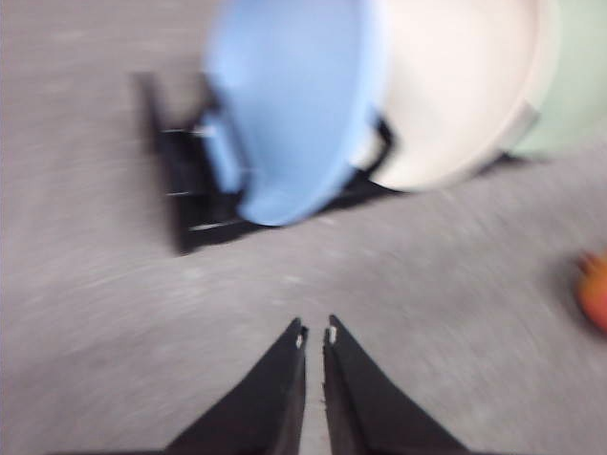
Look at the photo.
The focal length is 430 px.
Of the spot at pixel <426, 255> and the spot at pixel <134, 320>, the camera is farther from the spot at pixel <426, 255>.
The spot at pixel <258, 34> lies at roughly 14 inches from the camera.
The picture puts the spot at pixel <489, 15> at a depth of 13 inches.
Along the camera's viewing axis, the spot at pixel <132, 266> is 13 inches out.
Going straight from the spot at pixel <134, 320> to the spot at pixel <489, 15> covers 14 inches.
